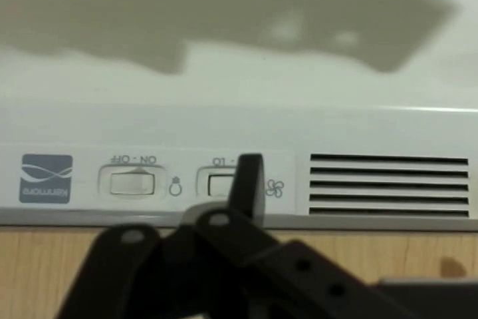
Q: Not the length, the width: how wide is the logo badge?
A: 0.9 inches
Q: For this image, determine the depth of the logo badge.
A) 9.1 inches
B) 17.0 inches
A: A) 9.1 inches
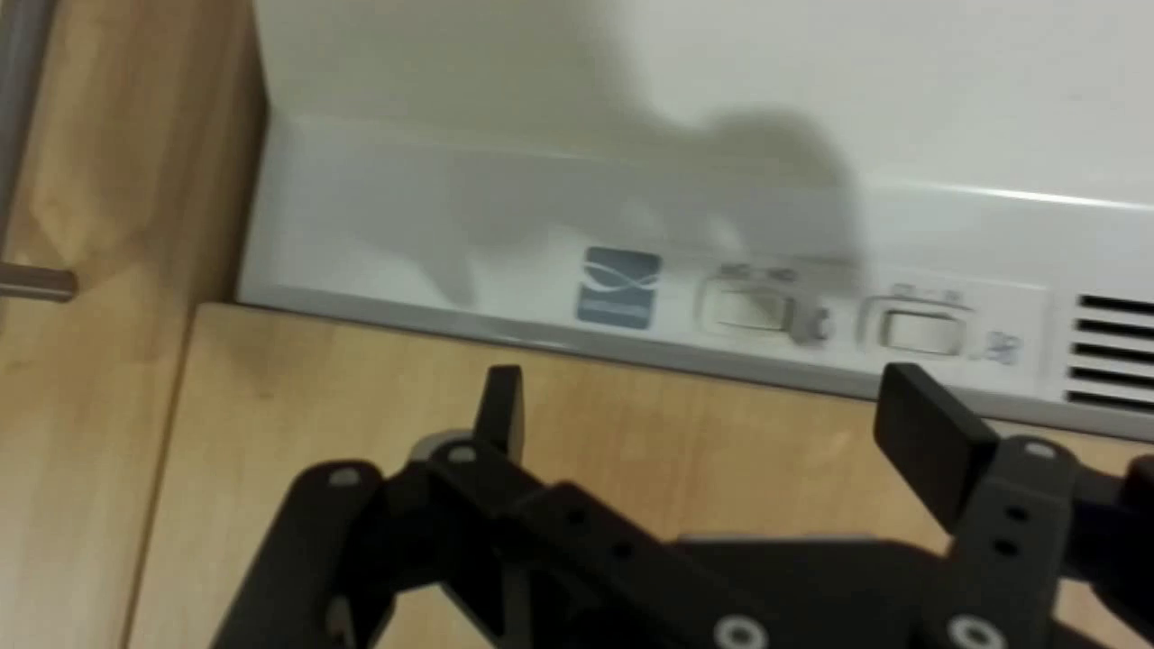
Q: Not the length, the width: how wide is the blue-grey label?
A: 0.9 inches
Q: For this image, determine the depth of the blue-grey label.
A) 1.7 inches
B) 7.8 inches
C) 3.7 inches
D) 16.6 inches
A: B) 7.8 inches
